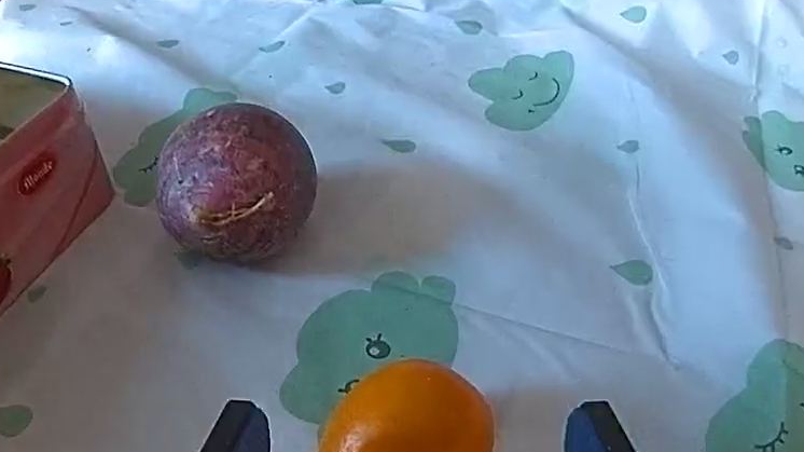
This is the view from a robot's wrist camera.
Can you estimate how wide the purple fruit at 234,170 actually is? (in cm) Just the number. 4.8
Which one is less deep in the scene, the purple fruit at 234,170 or the small orange at 407,438? small orange
